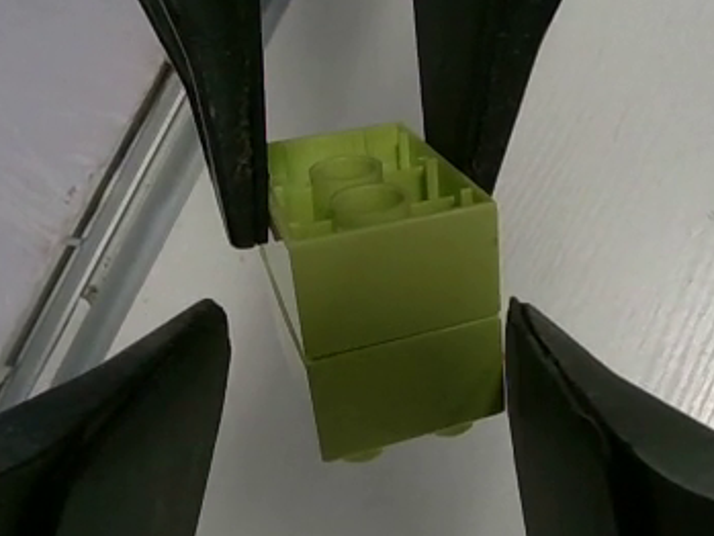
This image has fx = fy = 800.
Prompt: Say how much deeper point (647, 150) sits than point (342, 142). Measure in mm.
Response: 152 mm.

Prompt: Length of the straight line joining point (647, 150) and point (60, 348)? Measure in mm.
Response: 265 mm.

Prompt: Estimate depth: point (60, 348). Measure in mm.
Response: 364 mm.

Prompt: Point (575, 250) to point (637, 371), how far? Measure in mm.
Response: 51 mm.

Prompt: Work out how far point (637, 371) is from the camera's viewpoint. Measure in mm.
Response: 299 mm.

